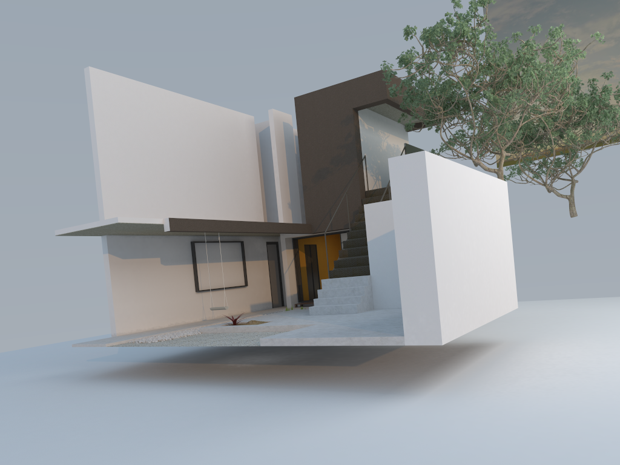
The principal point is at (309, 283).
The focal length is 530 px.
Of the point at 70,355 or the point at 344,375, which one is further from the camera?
the point at 70,355

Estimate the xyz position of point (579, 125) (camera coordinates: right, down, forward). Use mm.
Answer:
(8297, -4860, 16442)

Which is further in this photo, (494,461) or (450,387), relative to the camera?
(450,387)

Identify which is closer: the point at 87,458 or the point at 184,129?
the point at 87,458

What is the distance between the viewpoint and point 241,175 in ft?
50.5

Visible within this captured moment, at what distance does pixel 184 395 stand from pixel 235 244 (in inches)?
292

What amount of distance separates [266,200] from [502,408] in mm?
12257

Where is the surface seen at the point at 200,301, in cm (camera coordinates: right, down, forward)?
(-281, 47, 1367)

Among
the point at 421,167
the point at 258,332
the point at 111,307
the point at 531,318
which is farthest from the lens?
the point at 531,318

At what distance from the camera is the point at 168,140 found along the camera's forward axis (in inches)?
517

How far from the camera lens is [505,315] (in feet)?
47.5

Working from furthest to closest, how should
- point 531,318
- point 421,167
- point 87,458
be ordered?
point 531,318
point 421,167
point 87,458

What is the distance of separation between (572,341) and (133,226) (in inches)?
331

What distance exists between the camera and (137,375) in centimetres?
1041

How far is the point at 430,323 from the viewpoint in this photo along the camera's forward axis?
21.5ft

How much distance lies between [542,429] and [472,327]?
264 cm

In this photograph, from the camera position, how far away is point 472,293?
7649 millimetres

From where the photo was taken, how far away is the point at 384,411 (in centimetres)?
614

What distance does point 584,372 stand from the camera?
714cm

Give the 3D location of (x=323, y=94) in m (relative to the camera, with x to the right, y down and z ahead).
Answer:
(0.36, -4.99, 14.18)

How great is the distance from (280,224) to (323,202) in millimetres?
1615

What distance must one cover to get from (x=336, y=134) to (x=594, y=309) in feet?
26.7

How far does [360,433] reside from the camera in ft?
17.8
